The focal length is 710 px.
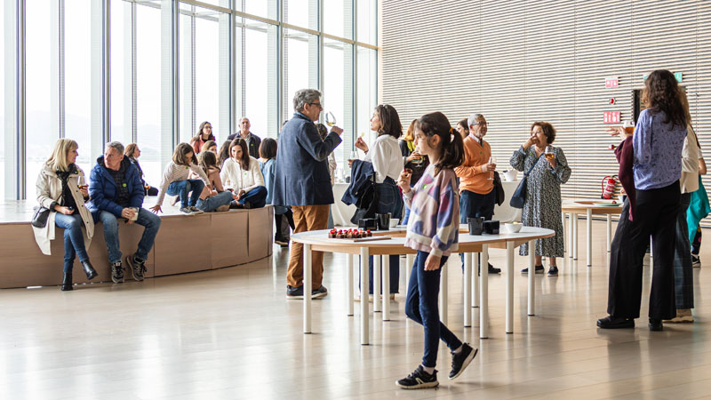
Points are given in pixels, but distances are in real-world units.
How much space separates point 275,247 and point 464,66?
7218mm

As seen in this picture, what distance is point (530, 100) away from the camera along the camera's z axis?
521 inches

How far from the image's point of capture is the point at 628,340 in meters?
4.20

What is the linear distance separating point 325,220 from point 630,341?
229cm

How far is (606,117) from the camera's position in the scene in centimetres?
1206

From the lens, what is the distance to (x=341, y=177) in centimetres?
1132

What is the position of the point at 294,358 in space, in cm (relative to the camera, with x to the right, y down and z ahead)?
(-32, 84, 377)

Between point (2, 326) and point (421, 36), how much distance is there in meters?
12.0

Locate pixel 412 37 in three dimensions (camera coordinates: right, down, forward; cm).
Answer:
(124, -350, 1534)

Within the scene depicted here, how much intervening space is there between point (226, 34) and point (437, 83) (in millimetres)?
4802

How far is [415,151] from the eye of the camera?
5504 mm

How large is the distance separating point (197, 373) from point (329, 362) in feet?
2.21

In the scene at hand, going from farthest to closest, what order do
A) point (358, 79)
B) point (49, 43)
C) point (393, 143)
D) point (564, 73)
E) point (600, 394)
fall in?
point (358, 79)
point (564, 73)
point (49, 43)
point (393, 143)
point (600, 394)

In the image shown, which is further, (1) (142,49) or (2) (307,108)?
(1) (142,49)

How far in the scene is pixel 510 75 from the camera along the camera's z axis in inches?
531

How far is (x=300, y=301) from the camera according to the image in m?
5.34

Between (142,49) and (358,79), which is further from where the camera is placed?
(358,79)

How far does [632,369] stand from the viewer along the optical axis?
357 centimetres

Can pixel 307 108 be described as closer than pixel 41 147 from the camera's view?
Yes

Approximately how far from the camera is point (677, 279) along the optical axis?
15.4ft

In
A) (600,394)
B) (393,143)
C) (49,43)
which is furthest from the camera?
(49,43)

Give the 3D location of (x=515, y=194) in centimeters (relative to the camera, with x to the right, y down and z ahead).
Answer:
(152, -5, 673)

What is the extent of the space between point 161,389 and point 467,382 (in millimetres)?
1423
